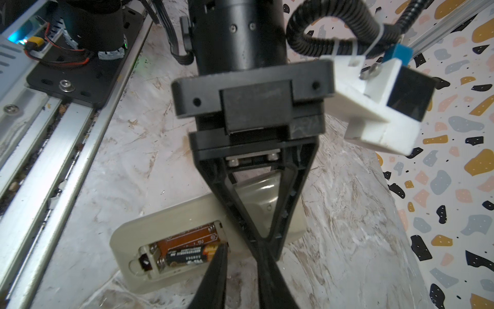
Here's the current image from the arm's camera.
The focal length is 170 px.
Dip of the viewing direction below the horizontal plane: 50°
